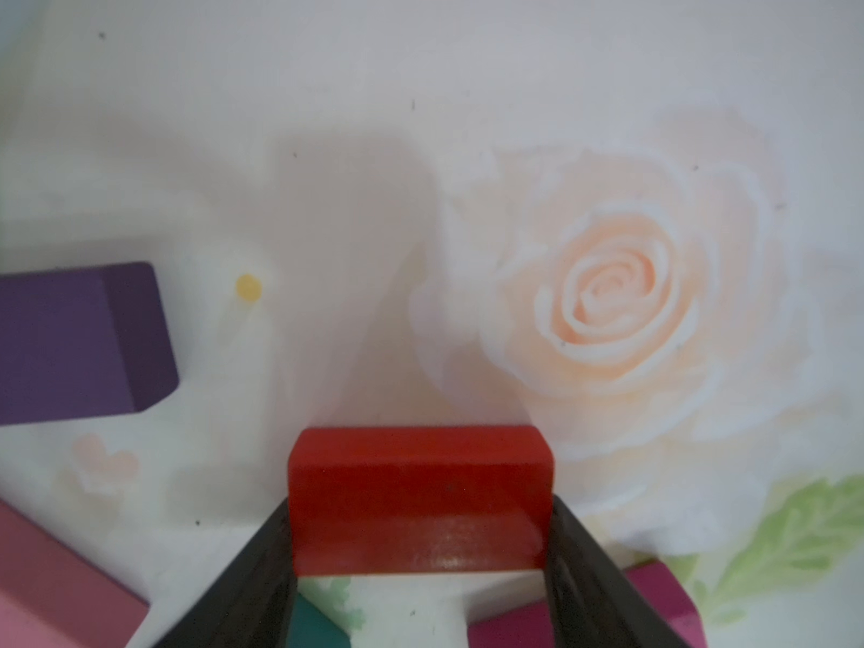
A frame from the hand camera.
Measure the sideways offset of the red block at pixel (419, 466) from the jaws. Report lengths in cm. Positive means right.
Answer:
-0.1
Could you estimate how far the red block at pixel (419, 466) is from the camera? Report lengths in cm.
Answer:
8.2
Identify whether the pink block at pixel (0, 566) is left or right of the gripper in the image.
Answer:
left
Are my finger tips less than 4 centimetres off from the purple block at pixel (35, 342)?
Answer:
No
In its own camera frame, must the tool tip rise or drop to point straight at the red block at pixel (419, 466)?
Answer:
up
